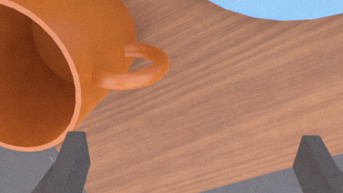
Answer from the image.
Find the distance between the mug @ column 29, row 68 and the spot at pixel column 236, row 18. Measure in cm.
about 17 cm
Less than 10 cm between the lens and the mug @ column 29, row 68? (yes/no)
no
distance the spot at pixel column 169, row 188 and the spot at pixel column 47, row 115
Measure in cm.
about 14 cm
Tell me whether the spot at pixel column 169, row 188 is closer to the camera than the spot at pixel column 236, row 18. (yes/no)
no
